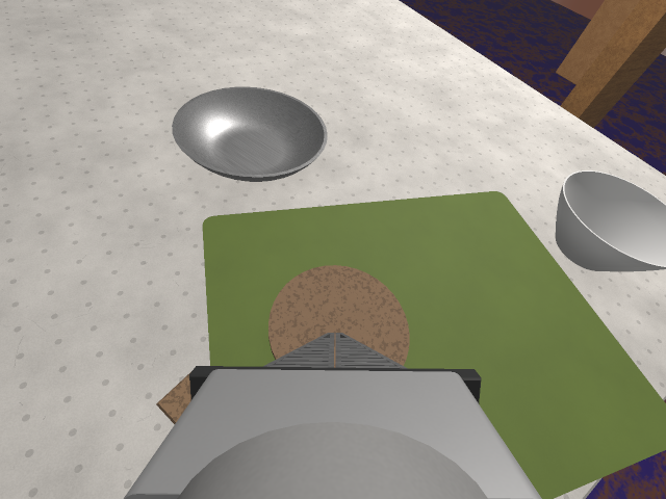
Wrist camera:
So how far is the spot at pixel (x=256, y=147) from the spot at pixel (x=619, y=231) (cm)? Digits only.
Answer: 35.0
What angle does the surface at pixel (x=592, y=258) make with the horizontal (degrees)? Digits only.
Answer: 59
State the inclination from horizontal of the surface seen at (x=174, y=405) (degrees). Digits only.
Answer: 0
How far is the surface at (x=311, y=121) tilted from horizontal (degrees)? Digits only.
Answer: 55
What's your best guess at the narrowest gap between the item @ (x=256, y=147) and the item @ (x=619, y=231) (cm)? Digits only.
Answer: 20.3
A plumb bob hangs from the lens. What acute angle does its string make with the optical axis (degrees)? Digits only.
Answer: 38
